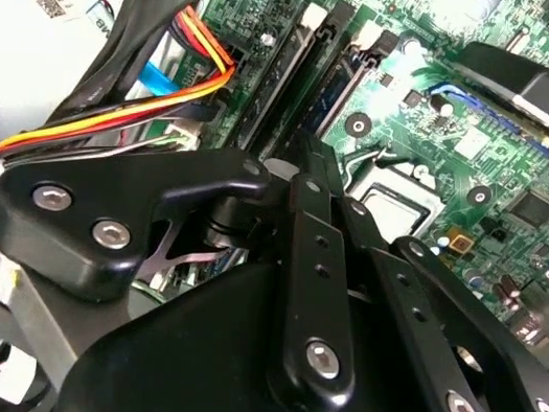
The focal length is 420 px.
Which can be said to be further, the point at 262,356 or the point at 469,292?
the point at 469,292

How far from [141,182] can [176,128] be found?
0.075 metres

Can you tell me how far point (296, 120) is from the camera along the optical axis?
0.176 meters

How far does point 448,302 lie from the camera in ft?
0.359

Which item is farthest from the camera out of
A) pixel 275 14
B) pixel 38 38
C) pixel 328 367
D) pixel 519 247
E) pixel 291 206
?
pixel 519 247

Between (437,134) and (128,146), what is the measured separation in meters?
0.134

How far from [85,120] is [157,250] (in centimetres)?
5.5

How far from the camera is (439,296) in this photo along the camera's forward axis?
0.111m

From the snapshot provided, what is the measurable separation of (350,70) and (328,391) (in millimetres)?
117

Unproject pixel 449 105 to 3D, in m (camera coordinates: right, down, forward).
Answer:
(0.072, -0.042, 0.168)

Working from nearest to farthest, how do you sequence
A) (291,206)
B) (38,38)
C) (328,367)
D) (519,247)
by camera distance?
(328,367), (291,206), (38,38), (519,247)

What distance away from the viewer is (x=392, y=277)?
0.095m

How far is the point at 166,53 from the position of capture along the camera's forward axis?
0.175 metres

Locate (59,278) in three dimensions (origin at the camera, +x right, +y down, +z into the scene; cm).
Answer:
(-3.7, 1.2, 7.1)

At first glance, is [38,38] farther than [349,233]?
Yes

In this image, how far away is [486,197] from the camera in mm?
205

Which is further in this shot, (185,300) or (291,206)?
(291,206)

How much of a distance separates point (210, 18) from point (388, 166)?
0.332ft

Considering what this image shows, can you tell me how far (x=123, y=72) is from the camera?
0.405 ft

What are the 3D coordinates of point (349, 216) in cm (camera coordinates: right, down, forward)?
(2.3, 0.3, 12.4)

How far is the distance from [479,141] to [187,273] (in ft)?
0.509

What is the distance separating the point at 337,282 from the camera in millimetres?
85

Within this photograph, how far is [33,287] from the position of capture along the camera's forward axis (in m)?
0.071
